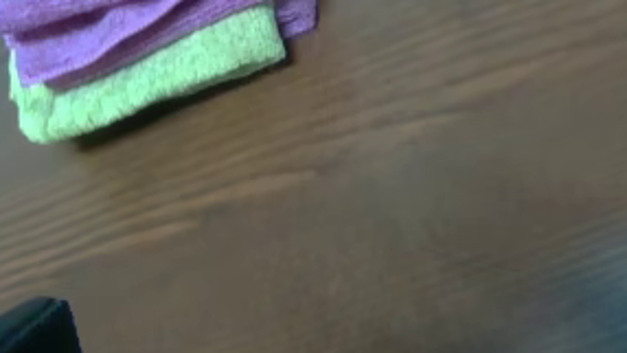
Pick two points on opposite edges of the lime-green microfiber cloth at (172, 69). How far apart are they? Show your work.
Real span: about 14.1 cm
Endpoints: (17, 102), (283, 47)
Span in the image = sqrt((283 - 17)^2 + (102 - 47)^2) = 272 px
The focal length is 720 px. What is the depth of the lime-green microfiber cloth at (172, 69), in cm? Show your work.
Distance from the camera = focal length * real span / span in the image = 720 * 14.1 / 272 = 37.3 cm
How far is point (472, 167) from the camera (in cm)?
30.2
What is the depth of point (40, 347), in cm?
8.6
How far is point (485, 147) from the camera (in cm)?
30.8
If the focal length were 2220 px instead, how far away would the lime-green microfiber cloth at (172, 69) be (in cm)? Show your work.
Distance from the camera = focal length * real span / span in the image = 2220 * 14.1 / 272 = 115.1 cm
